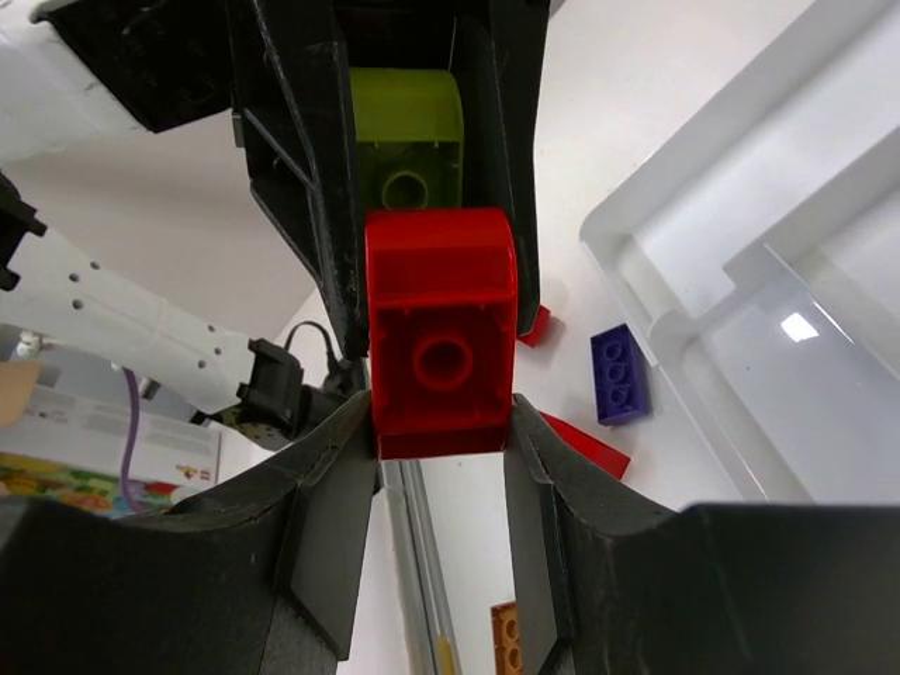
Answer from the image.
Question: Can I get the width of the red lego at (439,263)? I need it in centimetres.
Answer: Roughly 3.1 centimetres.

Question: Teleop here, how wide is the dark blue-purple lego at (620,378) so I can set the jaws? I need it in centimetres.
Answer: Maybe 3.4 centimetres.

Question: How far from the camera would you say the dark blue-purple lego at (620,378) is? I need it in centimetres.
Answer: 35.2 centimetres or so.

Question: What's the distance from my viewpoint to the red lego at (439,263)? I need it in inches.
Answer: The camera is 4.6 inches from the red lego at (439,263).

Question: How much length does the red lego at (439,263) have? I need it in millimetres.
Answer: Maybe 58 millimetres.

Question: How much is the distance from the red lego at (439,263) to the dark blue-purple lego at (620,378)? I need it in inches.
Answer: ~10.3 inches

